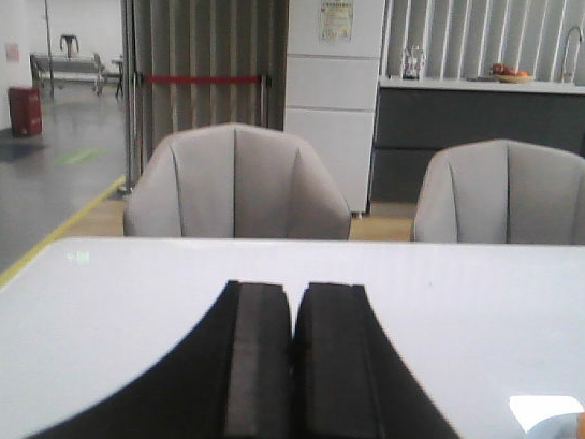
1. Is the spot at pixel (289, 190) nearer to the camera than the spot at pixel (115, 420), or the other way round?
The spot at pixel (115, 420).
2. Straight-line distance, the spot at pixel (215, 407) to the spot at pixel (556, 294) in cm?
Approx. 84 cm.
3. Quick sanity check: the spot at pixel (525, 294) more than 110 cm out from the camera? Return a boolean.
False
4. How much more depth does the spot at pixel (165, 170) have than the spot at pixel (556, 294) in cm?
Approx. 36 cm.
